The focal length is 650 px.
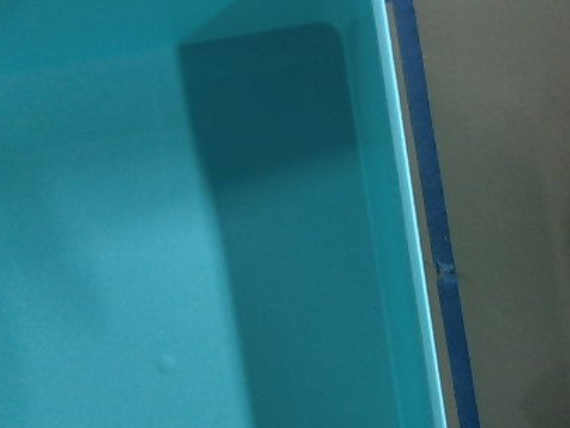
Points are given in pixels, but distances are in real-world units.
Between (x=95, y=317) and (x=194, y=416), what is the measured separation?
0.225ft

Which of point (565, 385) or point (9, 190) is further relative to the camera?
point (9, 190)

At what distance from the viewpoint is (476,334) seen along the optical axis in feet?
1.01

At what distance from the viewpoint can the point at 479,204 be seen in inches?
12.11

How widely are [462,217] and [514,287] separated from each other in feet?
0.14

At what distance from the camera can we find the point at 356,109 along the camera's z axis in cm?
30.9

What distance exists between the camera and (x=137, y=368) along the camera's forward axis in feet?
1.06

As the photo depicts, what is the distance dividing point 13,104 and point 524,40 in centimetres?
24.3

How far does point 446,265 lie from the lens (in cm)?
31.0

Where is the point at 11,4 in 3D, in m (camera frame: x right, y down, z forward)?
(-0.098, -0.075, 0.249)

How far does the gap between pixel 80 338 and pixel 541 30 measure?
0.26 metres

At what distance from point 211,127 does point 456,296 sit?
142 millimetres

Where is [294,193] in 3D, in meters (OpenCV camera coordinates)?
(0.005, -0.010, 0.314)

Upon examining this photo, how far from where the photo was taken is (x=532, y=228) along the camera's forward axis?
305 mm

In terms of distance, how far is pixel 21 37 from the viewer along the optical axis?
0.930 ft

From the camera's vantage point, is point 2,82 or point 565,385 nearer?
point 565,385

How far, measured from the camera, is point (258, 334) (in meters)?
0.32

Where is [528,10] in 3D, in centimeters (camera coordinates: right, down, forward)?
(11.3, -9.4, 30.4)

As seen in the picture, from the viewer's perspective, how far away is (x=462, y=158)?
1.010 feet

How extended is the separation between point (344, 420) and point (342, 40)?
0.595ft
